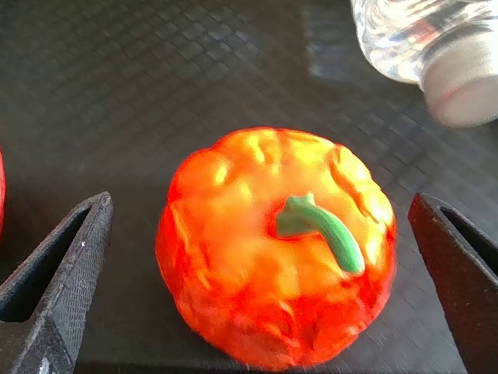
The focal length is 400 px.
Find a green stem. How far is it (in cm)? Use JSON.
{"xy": [301, 218], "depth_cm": 10.5}
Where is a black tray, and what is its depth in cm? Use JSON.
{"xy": [114, 80], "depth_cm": 20.5}
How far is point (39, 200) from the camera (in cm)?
17.7
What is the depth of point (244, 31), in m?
0.218
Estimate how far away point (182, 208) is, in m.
0.120
